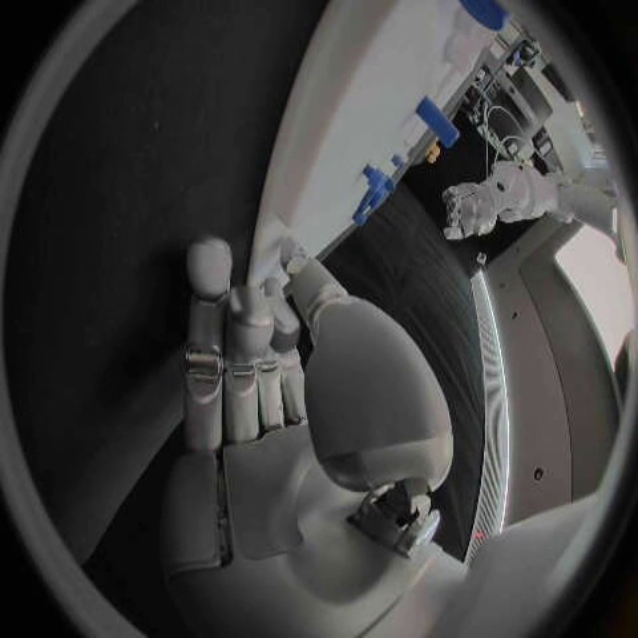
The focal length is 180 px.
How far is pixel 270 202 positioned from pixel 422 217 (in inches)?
98.84

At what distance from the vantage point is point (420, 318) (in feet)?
3.46

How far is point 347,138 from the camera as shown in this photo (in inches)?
2.41

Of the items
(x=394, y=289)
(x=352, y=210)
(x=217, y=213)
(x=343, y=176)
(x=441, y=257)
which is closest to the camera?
(x=217, y=213)

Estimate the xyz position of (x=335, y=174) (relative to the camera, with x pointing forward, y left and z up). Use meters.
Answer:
(0.080, -0.011, 0.059)

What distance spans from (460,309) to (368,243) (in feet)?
4.10

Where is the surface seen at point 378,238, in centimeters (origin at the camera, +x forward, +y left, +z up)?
(116.3, -45.5, 45.2)

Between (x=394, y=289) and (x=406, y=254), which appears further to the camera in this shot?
(x=406, y=254)

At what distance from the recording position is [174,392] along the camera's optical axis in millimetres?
130

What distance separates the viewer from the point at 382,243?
116.1 centimetres

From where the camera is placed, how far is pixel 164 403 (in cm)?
12.1

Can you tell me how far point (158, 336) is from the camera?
7.4 centimetres

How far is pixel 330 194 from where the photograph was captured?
0.317 ft

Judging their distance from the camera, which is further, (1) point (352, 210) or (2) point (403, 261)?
(2) point (403, 261)

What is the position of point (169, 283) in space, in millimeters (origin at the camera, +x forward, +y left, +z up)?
(63, 63, 12)

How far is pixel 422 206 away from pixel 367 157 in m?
2.84

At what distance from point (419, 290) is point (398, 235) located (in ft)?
1.40

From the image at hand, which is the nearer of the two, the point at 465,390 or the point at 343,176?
the point at 343,176

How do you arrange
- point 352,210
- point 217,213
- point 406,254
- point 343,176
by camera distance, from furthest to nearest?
1. point 406,254
2. point 352,210
3. point 343,176
4. point 217,213

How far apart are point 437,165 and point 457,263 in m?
1.15

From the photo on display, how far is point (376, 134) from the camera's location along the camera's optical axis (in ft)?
0.26

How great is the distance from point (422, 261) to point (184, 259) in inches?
67.20

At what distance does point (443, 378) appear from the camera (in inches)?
37.69
